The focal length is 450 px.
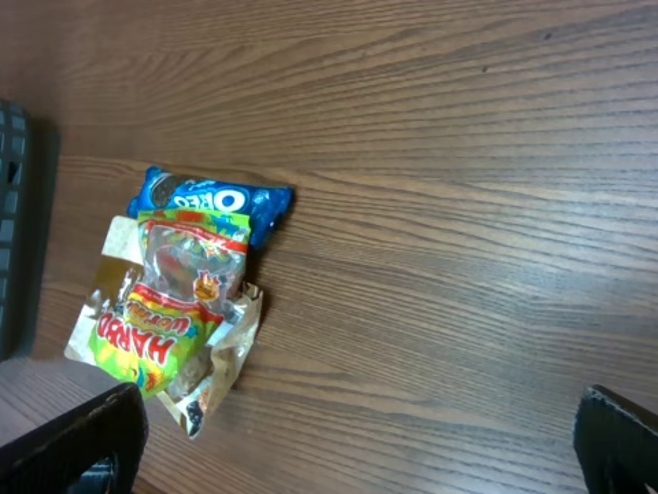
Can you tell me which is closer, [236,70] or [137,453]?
[137,453]

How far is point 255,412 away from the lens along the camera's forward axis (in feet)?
1.37

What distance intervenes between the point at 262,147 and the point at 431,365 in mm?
251

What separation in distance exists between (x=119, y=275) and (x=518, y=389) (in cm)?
37.9

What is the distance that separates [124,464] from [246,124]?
0.39m

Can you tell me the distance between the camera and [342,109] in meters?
0.38

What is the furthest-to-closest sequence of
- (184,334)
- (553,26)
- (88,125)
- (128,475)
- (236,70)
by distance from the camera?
(88,125)
(236,70)
(184,334)
(553,26)
(128,475)

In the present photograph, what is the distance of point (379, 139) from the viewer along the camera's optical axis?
362 millimetres

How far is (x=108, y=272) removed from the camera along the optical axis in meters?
0.47

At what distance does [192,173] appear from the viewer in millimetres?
477

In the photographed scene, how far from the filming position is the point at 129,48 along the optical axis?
1.797ft

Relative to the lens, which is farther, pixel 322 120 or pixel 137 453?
pixel 322 120

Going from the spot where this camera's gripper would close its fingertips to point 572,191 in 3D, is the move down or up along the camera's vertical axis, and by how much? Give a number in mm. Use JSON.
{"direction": "up", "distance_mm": 71}

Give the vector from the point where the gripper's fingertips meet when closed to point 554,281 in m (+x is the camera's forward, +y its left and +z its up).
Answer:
(0.192, -0.145, 0.011)

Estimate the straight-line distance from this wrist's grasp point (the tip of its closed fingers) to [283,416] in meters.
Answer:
0.33

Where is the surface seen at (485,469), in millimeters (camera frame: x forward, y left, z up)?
(305, -111, -157)

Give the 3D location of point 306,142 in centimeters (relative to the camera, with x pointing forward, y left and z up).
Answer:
(40.1, 2.0, 9.4)

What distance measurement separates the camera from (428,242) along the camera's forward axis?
0.34 m

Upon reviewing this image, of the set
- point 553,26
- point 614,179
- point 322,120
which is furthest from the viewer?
point 322,120

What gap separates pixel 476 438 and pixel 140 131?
47.5 cm

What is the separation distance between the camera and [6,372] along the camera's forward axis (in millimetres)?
669

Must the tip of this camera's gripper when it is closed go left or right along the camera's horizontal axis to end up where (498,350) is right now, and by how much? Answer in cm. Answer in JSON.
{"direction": "right", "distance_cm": 11.3}

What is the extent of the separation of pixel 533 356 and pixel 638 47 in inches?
8.27

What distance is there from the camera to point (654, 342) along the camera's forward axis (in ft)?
0.84

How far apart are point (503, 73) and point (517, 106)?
27 millimetres

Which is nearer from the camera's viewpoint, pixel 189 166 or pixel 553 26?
pixel 553 26

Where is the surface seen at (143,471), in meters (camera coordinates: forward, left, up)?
(0.500, 0.203, -0.246)
